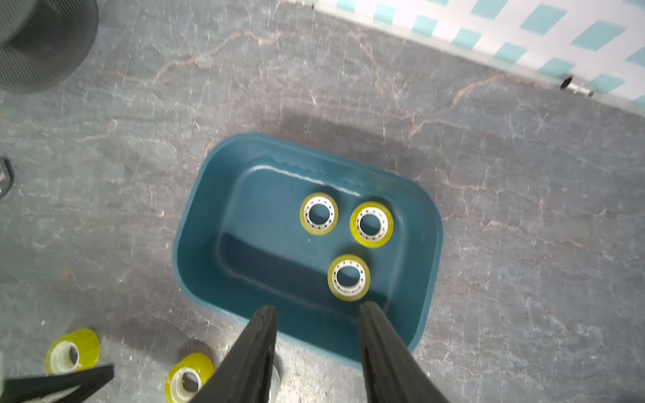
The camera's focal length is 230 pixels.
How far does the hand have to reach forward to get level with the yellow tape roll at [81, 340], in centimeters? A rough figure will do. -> 10 centimeters
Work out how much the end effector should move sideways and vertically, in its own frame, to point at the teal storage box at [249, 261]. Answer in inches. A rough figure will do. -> left by 3 inches, then down by 4 inches
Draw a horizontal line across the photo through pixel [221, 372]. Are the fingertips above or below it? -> above
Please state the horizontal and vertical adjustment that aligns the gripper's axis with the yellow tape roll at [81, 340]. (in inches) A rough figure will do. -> left by 11 inches, then down by 7 inches
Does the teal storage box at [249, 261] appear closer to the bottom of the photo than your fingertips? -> no
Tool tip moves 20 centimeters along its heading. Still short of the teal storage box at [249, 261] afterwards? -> no
